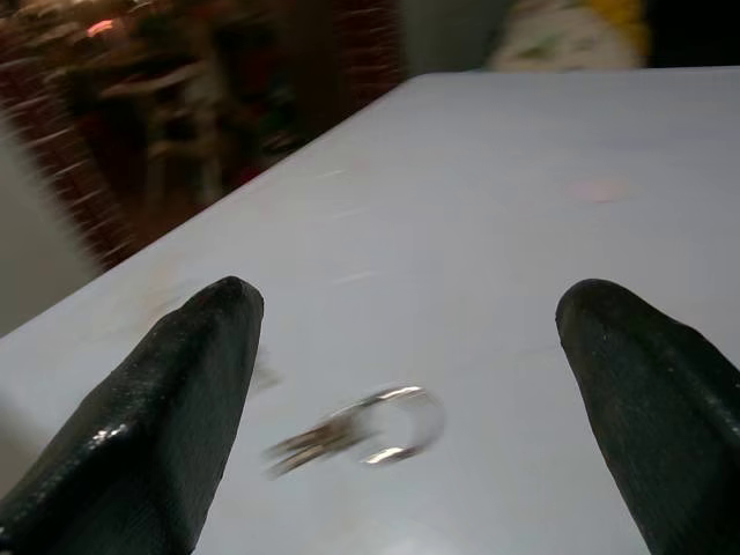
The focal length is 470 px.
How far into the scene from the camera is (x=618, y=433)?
0.267 ft

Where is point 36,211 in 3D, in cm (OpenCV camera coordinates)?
(-58.6, -11.5, 81.3)

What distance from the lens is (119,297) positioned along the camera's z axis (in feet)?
1.336

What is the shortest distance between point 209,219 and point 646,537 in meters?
0.513

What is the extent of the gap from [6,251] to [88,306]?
0.555 meters

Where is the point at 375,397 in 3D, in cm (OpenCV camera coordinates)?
(0.2, 6.8, 26.6)

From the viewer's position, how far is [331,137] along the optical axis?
79.2cm

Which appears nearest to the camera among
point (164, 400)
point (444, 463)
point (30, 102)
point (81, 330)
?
point (164, 400)

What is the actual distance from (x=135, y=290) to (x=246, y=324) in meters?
0.367

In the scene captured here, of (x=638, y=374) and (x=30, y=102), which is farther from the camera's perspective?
(x=30, y=102)

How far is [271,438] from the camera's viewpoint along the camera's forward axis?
25.5 centimetres

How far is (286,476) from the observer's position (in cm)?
23.4

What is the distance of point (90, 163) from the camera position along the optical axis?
834 mm

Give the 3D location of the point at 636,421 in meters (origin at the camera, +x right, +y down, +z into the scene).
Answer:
(0.043, 0.023, 0.076)

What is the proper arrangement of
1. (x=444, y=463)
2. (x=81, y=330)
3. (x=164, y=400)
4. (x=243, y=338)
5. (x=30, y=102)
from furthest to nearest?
(x=30, y=102) → (x=81, y=330) → (x=444, y=463) → (x=243, y=338) → (x=164, y=400)

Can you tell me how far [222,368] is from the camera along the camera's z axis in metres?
0.079

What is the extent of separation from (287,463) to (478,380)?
4.38 inches

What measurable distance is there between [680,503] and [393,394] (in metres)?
0.203

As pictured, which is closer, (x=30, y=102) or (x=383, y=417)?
(x=383, y=417)

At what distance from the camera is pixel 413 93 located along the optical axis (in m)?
0.879

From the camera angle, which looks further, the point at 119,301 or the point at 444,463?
the point at 119,301

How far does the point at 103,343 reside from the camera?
1.163 ft

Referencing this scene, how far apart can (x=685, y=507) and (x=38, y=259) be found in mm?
989
